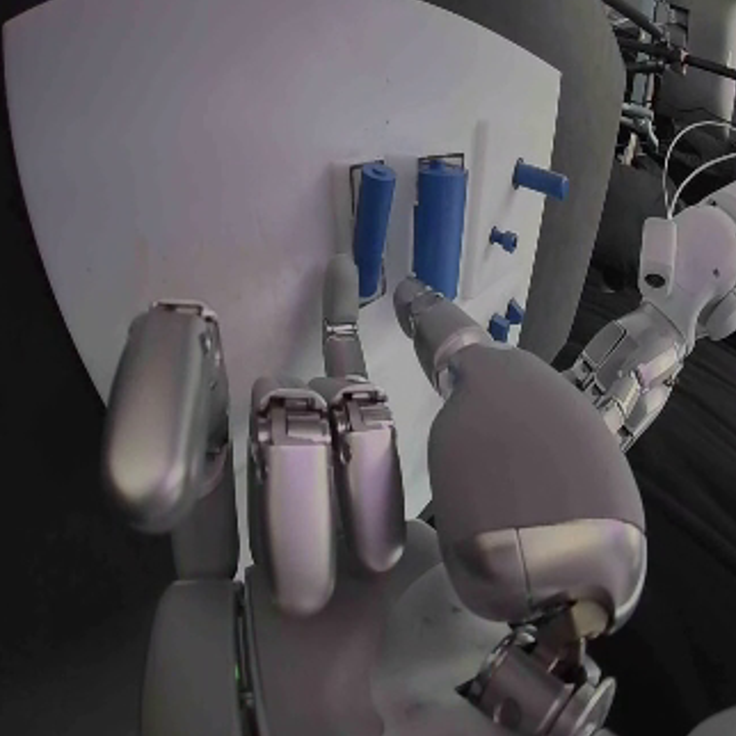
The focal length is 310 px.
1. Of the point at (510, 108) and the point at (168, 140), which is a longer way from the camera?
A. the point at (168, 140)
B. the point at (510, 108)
B.
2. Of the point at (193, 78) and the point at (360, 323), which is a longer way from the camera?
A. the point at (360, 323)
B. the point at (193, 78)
A.
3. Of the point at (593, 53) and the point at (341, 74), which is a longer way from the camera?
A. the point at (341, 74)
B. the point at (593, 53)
B.
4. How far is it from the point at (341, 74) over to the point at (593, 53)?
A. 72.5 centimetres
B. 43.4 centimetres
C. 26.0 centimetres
B.
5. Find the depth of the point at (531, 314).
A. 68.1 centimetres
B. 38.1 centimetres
B.
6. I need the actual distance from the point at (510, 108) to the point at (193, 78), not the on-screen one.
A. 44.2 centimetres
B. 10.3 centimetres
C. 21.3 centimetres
C.
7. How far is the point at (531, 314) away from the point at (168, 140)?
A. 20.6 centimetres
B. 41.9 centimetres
B.
